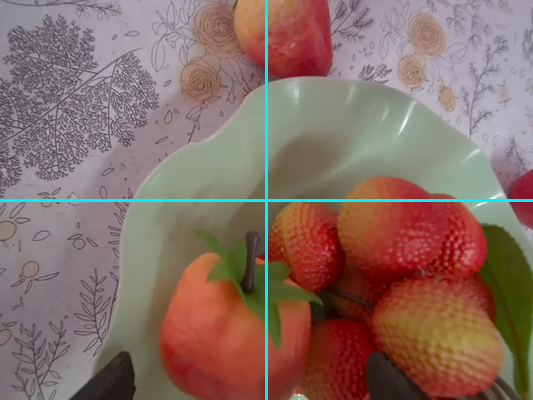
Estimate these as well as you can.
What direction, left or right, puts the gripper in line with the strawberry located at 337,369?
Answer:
Right
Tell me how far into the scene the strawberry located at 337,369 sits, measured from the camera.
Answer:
102 millimetres
